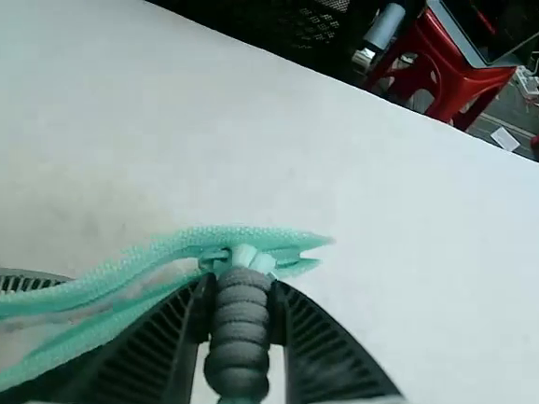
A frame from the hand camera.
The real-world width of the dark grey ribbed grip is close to 1.7 centimeters.
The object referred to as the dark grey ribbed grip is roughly 4.1 centimeters long.
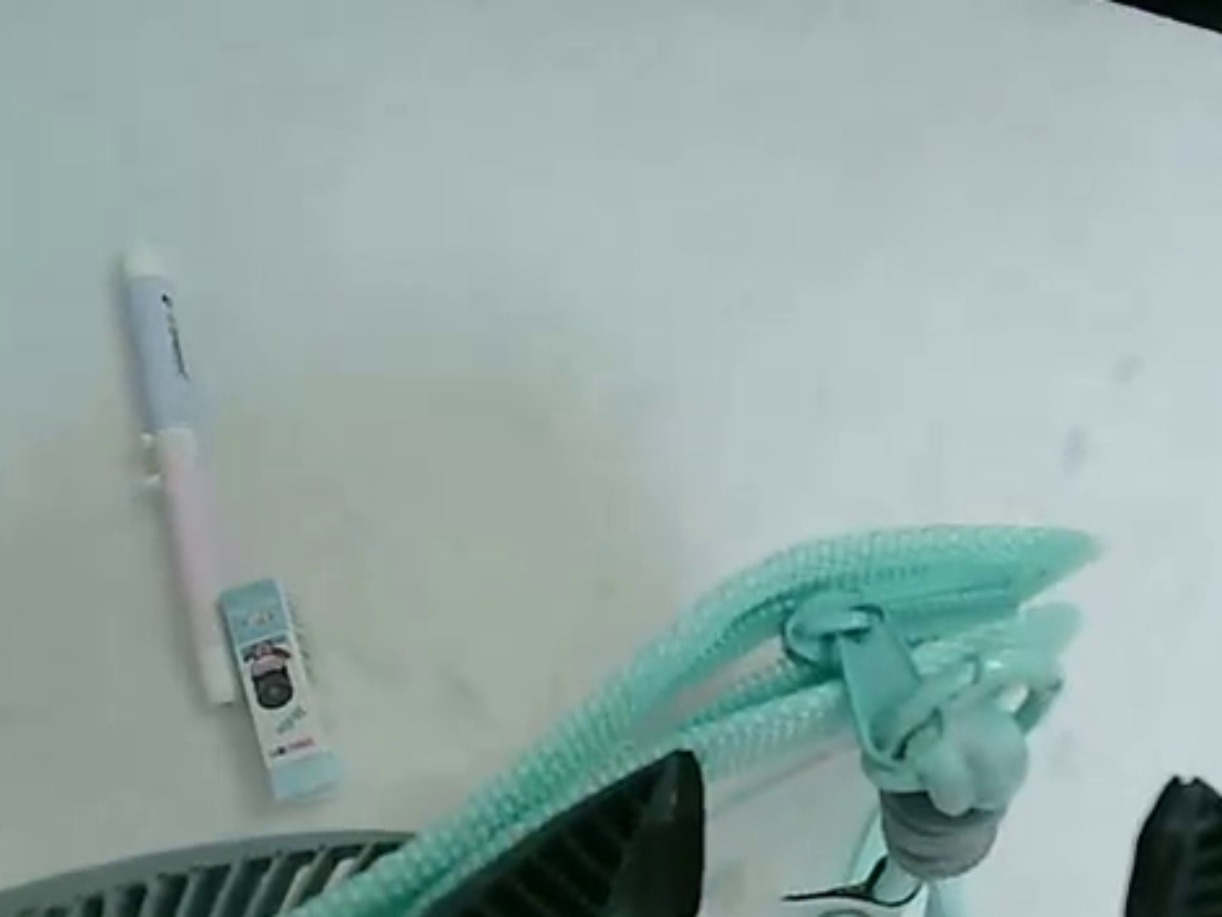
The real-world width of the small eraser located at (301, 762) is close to 1.6 centimeters.
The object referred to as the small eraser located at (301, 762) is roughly 6.1 centimeters long.
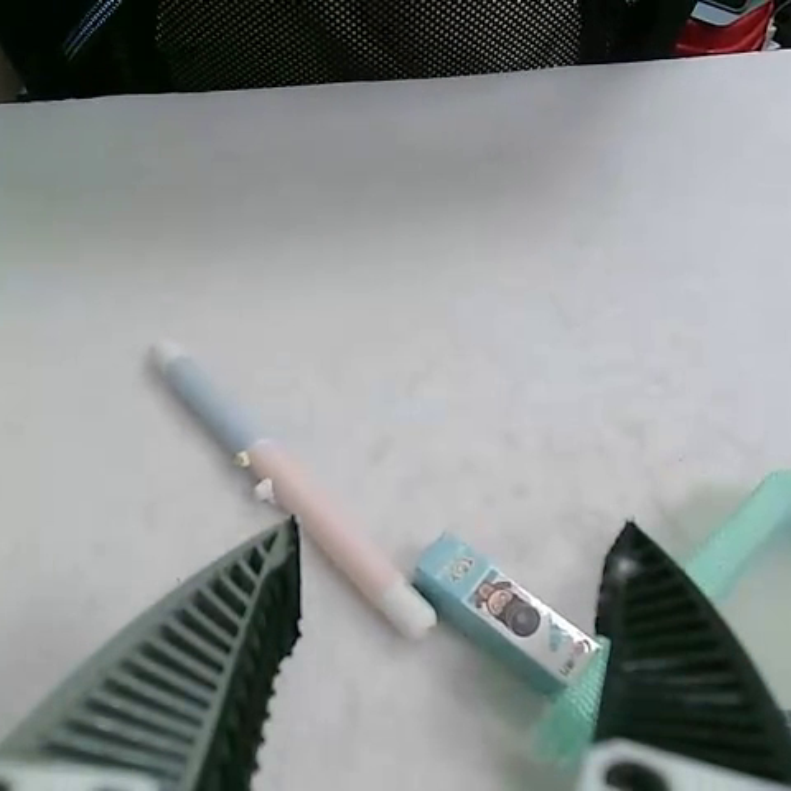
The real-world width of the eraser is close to 1.8 centimeters.
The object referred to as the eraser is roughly 4.8 centimeters long.
